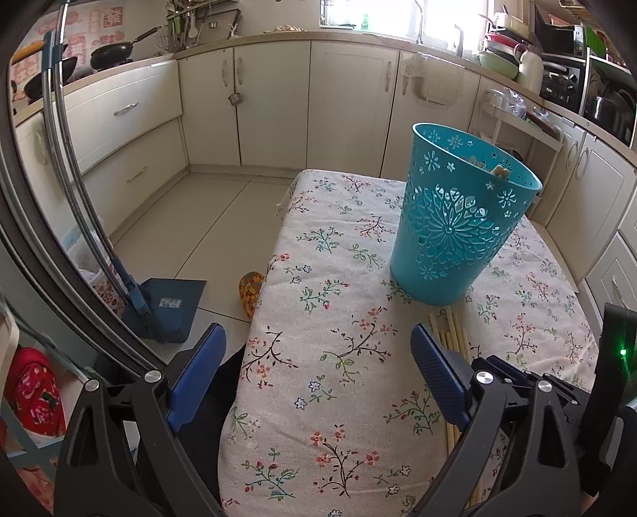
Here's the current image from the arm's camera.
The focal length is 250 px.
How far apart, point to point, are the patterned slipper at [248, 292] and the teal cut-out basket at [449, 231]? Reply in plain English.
It comes to 56.0 cm.
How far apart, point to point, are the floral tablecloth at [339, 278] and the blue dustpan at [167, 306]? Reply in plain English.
It comes to 65.5 cm.
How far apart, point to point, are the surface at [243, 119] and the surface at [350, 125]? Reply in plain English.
It comes to 52.5 cm.
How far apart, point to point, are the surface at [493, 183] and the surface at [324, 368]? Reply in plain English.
It comes to 19.0 cm.
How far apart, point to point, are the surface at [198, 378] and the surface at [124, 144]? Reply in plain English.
It comes to 115.2 cm.
